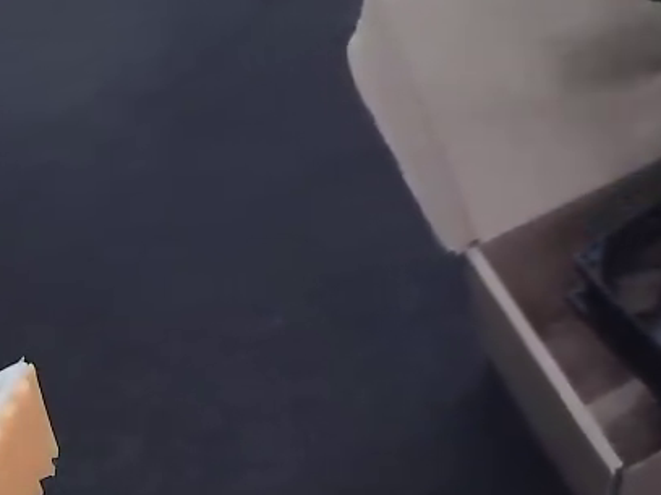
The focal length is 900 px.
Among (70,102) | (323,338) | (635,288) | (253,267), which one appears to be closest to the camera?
(635,288)

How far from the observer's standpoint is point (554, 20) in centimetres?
38.8

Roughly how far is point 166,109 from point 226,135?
0.212ft

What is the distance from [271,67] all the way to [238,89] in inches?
1.19

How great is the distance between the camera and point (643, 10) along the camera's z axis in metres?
0.39

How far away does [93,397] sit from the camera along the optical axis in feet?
1.61

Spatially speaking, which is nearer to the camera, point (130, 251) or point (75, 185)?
point (130, 251)

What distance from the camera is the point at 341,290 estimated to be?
0.50 meters

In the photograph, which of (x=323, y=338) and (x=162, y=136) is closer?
(x=323, y=338)

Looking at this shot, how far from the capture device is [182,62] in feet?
2.19

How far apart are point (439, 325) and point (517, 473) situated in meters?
0.10

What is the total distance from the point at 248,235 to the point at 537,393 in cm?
22.8

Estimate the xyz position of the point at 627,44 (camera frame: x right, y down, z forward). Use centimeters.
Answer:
(13.8, -9.5, 39.1)

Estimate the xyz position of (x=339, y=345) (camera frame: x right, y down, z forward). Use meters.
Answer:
(0.005, 0.052, 0.477)

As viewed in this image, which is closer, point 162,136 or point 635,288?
point 635,288

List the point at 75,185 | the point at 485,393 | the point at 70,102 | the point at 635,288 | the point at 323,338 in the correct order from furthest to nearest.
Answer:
the point at 70,102 > the point at 75,185 > the point at 323,338 > the point at 485,393 > the point at 635,288

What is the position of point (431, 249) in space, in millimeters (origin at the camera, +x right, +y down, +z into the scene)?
(57, 1, 502)

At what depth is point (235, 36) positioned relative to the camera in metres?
0.67

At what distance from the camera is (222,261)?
533mm

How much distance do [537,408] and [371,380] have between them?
9.9 centimetres

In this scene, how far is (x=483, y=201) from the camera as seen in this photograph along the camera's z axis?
1.266 ft

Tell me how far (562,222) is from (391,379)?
0.12 meters

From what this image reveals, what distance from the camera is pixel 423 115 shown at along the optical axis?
1.245 feet
